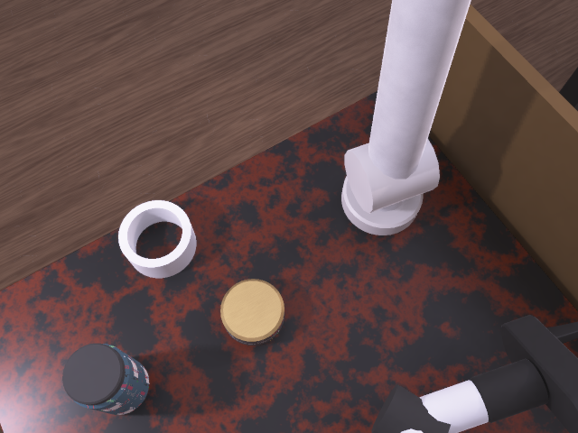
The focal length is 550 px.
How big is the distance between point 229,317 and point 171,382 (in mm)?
115

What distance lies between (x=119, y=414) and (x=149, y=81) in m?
1.29

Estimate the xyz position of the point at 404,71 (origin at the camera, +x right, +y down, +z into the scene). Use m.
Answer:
(0.113, -0.142, 0.533)

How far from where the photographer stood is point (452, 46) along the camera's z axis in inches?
20.09

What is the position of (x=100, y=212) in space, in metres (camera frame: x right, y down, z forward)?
(-0.543, -0.012, 1.569)

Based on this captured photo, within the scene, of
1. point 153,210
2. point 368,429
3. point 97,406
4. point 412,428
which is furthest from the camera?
point 153,210

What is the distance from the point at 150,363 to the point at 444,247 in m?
0.44

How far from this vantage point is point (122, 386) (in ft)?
2.01

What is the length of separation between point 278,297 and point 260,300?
0.080 feet

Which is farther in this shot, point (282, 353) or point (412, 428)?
point (282, 353)

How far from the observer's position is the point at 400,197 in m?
0.71

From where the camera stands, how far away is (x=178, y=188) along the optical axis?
1.60 m

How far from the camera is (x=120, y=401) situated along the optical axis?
24.66 inches

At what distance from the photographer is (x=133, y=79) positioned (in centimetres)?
176.1

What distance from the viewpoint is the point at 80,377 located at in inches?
23.58

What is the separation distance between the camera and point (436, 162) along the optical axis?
27.63 inches

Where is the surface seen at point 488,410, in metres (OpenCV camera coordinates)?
(0.188, 0.184, 0.516)

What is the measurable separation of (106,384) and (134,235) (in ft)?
0.80

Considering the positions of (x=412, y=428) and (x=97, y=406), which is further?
(x=97, y=406)

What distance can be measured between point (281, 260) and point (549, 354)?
37.5 cm

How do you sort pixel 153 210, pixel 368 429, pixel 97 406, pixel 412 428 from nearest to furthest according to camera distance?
pixel 412 428
pixel 97 406
pixel 368 429
pixel 153 210

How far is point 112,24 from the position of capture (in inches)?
73.00
